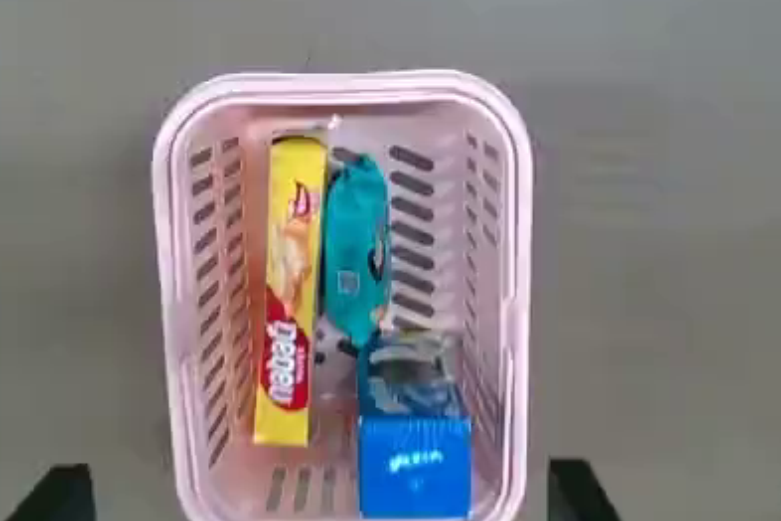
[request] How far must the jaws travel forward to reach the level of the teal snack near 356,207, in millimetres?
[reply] 355
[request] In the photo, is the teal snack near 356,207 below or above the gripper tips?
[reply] above
